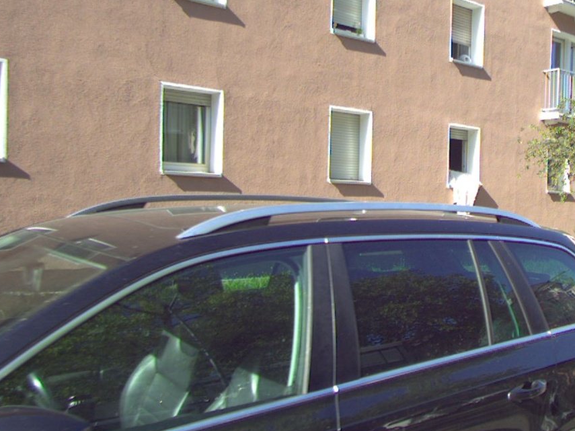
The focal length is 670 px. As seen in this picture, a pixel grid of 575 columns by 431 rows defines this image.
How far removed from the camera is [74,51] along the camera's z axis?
402 inches

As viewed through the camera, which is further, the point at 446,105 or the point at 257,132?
the point at 446,105

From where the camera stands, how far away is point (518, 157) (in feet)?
52.0

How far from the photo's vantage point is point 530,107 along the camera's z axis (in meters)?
16.1

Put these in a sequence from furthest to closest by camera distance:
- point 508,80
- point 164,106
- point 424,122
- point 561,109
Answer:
point 561,109
point 508,80
point 424,122
point 164,106

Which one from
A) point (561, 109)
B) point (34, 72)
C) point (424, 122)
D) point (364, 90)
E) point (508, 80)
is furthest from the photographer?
point (561, 109)

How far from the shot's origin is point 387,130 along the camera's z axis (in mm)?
13506

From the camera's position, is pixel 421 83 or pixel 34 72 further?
pixel 421 83

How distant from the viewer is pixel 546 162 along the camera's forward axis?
16493 millimetres

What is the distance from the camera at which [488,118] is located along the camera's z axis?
15.2 meters

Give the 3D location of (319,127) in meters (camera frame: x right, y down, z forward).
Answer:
(0.62, -1.61, 12.61)

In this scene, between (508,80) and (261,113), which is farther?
(508,80)

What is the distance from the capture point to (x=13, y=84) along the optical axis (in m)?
9.80

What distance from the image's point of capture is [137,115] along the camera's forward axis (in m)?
10.7

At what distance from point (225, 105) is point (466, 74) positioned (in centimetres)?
615

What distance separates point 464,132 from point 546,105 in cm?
285

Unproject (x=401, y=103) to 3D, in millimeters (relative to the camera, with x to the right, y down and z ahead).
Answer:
(2401, -2249, 13746)

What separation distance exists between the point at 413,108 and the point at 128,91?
6.02 m

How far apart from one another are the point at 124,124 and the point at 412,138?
239 inches

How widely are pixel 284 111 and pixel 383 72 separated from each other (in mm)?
2555

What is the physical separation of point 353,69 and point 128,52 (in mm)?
4393

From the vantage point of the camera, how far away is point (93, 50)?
34.0 ft

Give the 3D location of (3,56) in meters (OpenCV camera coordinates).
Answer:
(-3.81, -2.09, 9.72)
